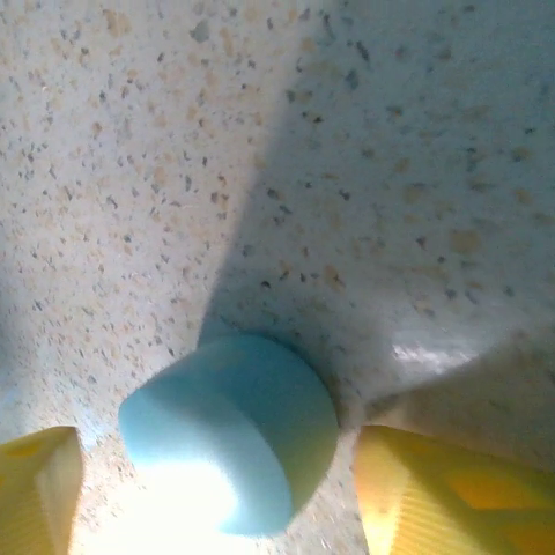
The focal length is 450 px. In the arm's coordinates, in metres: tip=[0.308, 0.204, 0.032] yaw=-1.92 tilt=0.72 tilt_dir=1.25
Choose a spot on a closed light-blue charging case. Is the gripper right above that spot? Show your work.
Closed light-blue charging case: pixel (228, 428)
Going straight down, the gripper lands at: (218, 450)
Offset right in the image ≈ 0.004 m
Offset up in the image ≈ 0.011 m
Image right, in the arm's axes = (cos(yaw), sin(yaw)) = (cos(-1.92), sin(-1.92)) = (-0.342, -0.940)
Image up, in the arm's axes = (-sin(yaw), cos(yaw)) = (0.940, -0.342)
Move = offset right × image right + offset up × image up = 0.004 × (-0.342, -0.940) + 0.011 × (0.940, -0.342) = (0.009, -0.008) m
Target = tip + move = (0.308, 0.204) + (0.009, -0.008) = (0.317, 0.196) m
Distance to move = √(0.009² + (-0.008)²) = 0.012 m
Lined up (within 0.02 m)? 0.012 < 0.02, so yes
